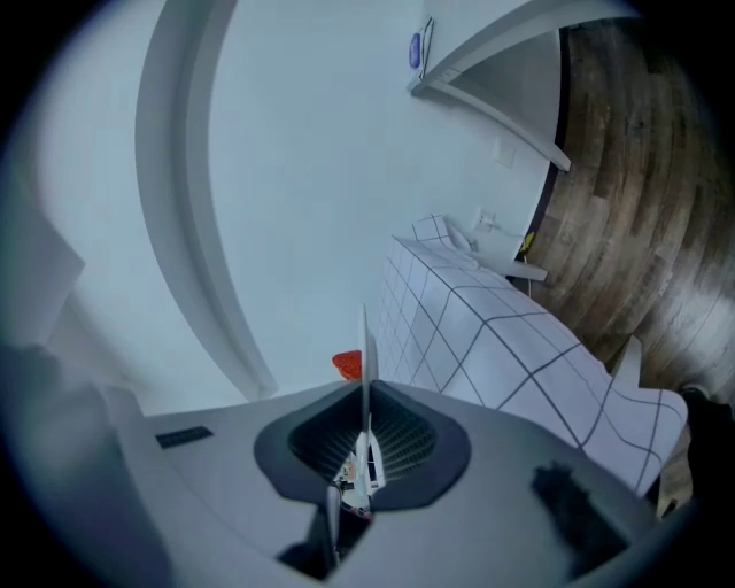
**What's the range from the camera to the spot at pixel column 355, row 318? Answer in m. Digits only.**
0.746

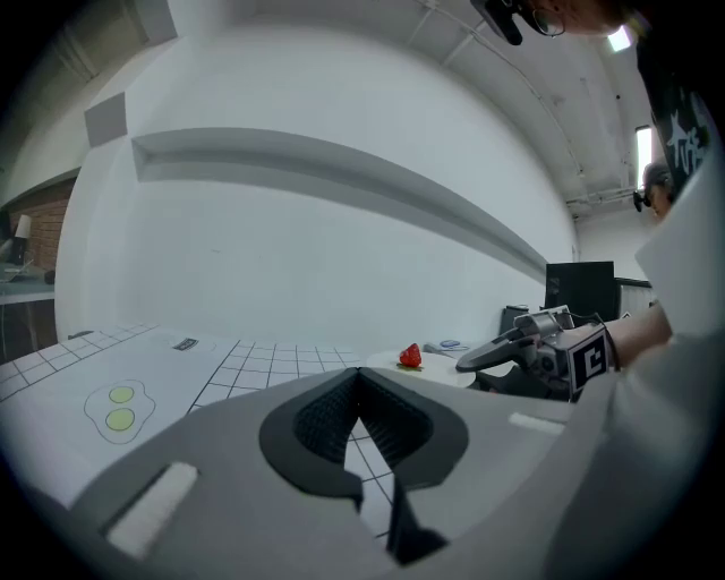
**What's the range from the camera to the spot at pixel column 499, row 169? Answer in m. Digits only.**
0.809

